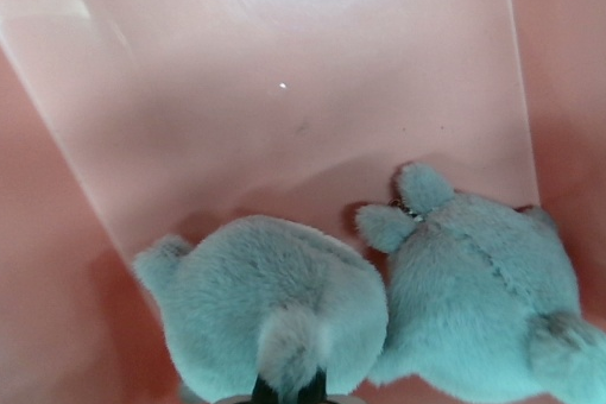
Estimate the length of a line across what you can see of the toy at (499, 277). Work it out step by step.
Actual size ≈ 8.4 cm
Edge pixels: (488, 403), (506, 207)
Apparent size = √((506 - 488)² + (403 - 207)²) = 197 px
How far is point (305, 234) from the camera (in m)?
0.18
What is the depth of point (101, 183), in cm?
22.7
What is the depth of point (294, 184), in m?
0.23
